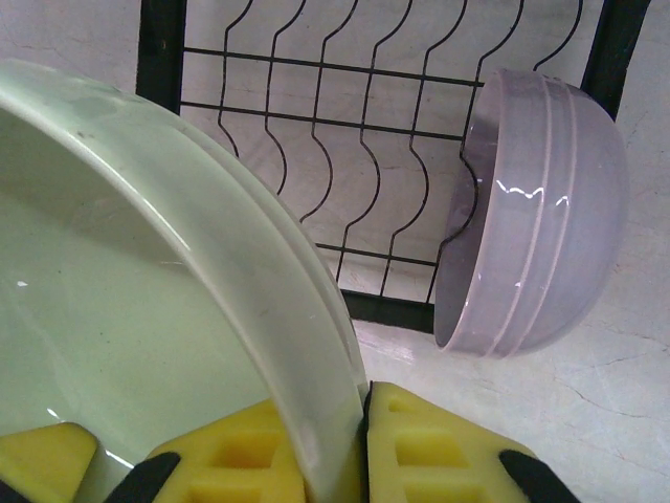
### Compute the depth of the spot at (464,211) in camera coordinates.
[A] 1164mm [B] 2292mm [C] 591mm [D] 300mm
[D] 300mm

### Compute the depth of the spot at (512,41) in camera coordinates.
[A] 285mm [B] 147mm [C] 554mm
[A] 285mm

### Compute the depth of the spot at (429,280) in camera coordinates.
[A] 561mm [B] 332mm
[B] 332mm

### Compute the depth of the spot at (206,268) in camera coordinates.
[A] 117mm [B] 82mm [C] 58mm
[C] 58mm

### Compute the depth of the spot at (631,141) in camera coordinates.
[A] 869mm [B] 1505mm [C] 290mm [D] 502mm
[C] 290mm

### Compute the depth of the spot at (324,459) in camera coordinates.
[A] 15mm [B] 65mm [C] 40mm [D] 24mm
[B] 65mm

